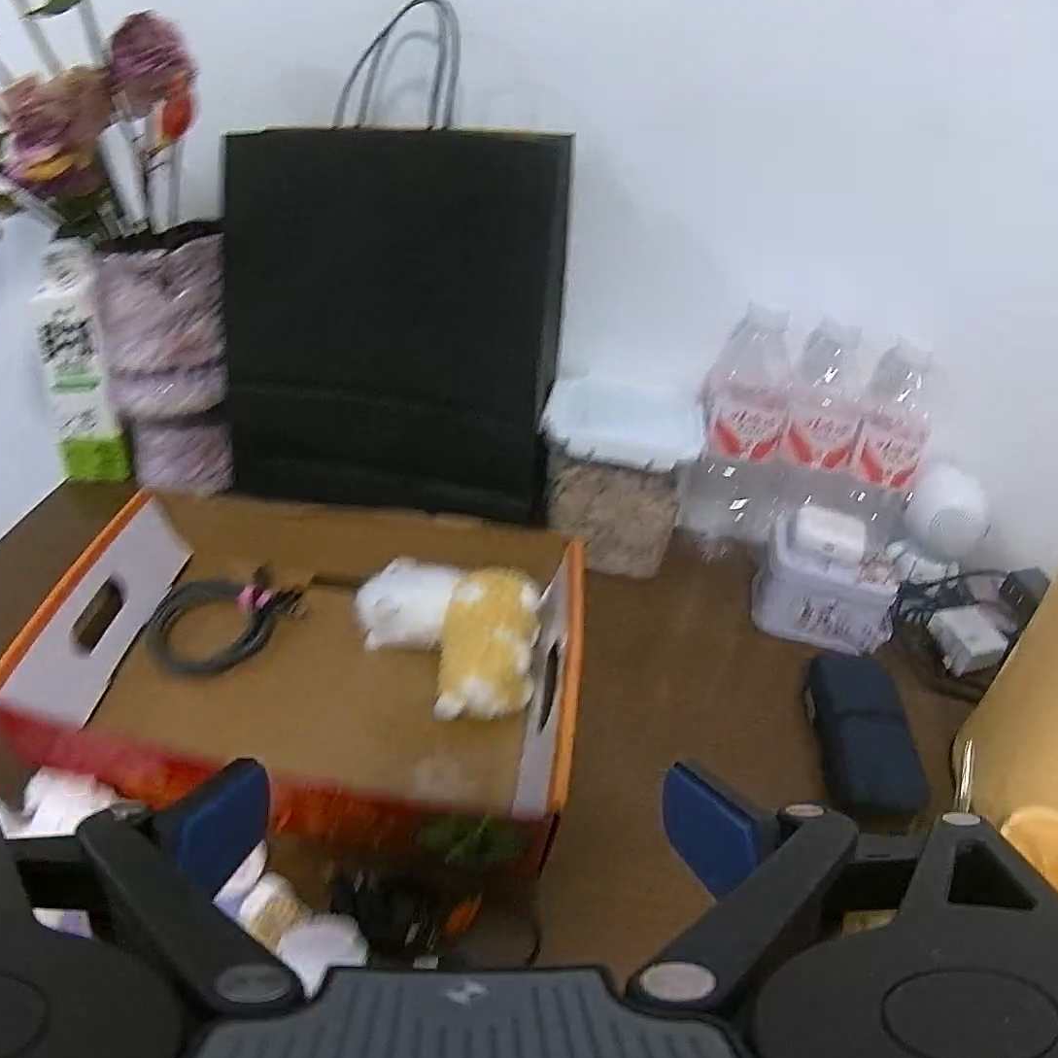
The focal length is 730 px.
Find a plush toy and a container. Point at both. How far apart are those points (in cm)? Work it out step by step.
Plush toy: pixel (492, 615), depth ≈ 43.7 cm
Container: pixel (621, 443), depth ≈ 48.5 cm
Offset in the image plane ≈ 14.9 cm
Depth offset = 48.5 − 43.7 = 4.8 cm
Distance = √(offset in the image plane² + depth offset²) = √(14.9² + 4.8²) = 15.7 cm
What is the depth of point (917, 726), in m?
0.449
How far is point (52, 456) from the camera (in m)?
0.775
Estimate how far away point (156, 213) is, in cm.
45.3
